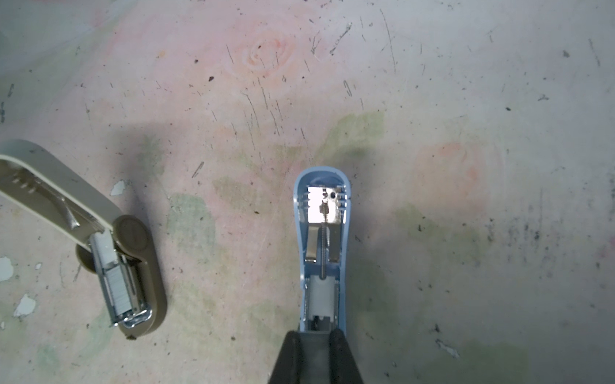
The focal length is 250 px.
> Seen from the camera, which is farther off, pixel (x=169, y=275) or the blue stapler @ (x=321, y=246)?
Pixel (x=169, y=275).
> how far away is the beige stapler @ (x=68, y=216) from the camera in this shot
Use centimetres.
Approximately 14.2 cm.
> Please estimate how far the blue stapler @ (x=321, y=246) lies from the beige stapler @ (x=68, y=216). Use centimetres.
Approximately 14.5 cm.
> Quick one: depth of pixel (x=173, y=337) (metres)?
Approximately 0.147 m.
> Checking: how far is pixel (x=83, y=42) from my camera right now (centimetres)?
Approximately 22.4 cm.
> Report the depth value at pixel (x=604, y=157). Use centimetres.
Approximately 13.5 cm.
